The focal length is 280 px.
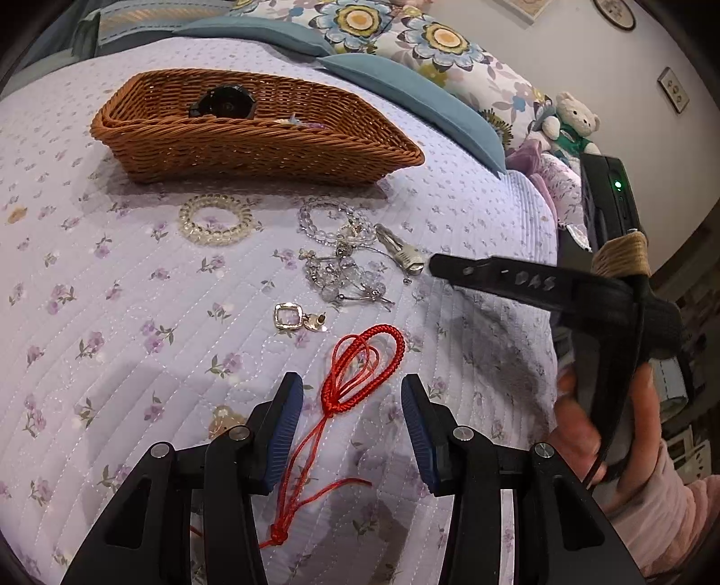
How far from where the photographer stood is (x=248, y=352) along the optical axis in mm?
122

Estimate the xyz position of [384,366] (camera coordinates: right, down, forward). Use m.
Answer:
(0.016, 0.031, 0.146)

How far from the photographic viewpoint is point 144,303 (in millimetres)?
108

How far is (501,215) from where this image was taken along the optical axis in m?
0.50

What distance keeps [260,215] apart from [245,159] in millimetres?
47

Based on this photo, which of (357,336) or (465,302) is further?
(465,302)

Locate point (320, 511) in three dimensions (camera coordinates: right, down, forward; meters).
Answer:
(-0.014, 0.083, 0.090)

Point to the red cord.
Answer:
(360, 365)

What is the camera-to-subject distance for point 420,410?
0.297ft

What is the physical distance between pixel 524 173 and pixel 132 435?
1.03 m

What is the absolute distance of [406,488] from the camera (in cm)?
11.0

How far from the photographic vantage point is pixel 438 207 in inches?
12.29

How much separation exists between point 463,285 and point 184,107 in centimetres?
33.2

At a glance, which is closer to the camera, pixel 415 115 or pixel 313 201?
pixel 313 201

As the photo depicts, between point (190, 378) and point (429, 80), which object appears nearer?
point (190, 378)

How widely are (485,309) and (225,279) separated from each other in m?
0.21

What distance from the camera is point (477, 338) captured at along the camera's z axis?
20.0cm

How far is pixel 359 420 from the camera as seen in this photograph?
124 mm
